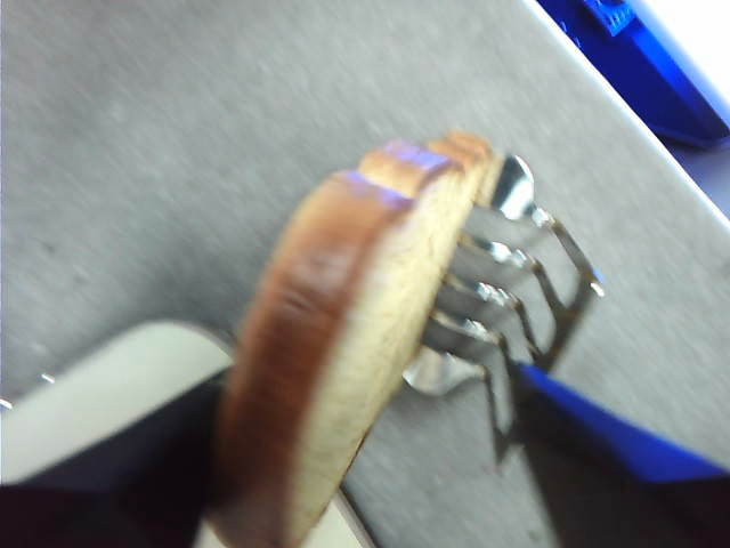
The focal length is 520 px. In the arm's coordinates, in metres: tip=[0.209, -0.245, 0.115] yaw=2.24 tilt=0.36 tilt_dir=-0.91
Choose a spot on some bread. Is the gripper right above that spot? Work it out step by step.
Bread: pixel (343, 344)
Going straight down, the gripper lands at: (373, 379)
Gap right in the picture: about 0.009 m, after correcting for the viewing angle (in raw pixels, the point is left of the landing spot)
Gap up in the picture: about 0.031 m
Picture right, in the arm's axes = (cos(yaw), sin(yaw)) = (cos(2.24), sin(2.24)) = (-0.620, 0.784)
Picture up, in the arm's axes = (-sin(yaw), cos(yaw)) = (-0.784, -0.620)
Move = gap right * picture right + gap up * picture up = 0.009 * (-0.620, 0.784) + 0.031 * (-0.784, -0.620) = (-0.030, -0.012) m
Target = tip + move = (0.209, -0.245) + (-0.030, -0.012) = (0.179, -0.257) m
Distance to move = sqrt((-0.030)^2 + (-0.012)^2) = 0.032 m
Lined up (within 0.02 m)? 0.032 >= 0.02, so no
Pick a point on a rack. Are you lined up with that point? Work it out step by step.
Rack: pixel (545, 283)
Going straight down, the gripper lands at: (373, 379)
Gap right in the picture: about 0.036 m
Gap up in the picture: about -0.009 m, after correcting for the viewing angle (in raw pixels, the point is above the landing spot)
Picture right, in the arm's axes = (cos(yaw), sin(yaw)) = (cos(2.24), sin(2.24)) = (-0.620, 0.784)
Picture up, in the arm's axes = (-sin(yaw), cos(yaw)) = (-0.784, -0.620)
Move = gap right * picture right + gap up * picture up = 0.036 * (-0.620, 0.784) + (-0.009) * (-0.784, -0.620) = (-0.015, 0.034) m
Target = tip + move = (0.209, -0.245) + (-0.015, 0.034) = (0.194, -0.211) m
Distance to move = sqrt((-0.015)^2 + 0.034^2) = 0.037 m
Lined up (within 0.02 m)? 0.037 >= 0.02, so no
